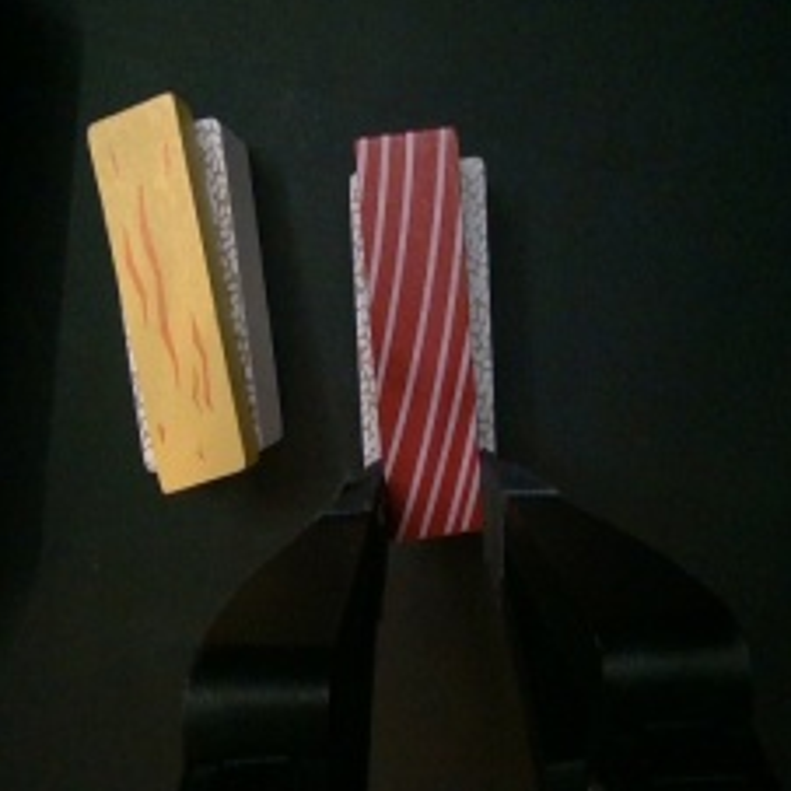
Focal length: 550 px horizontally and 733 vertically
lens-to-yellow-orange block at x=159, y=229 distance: 0.14 m.
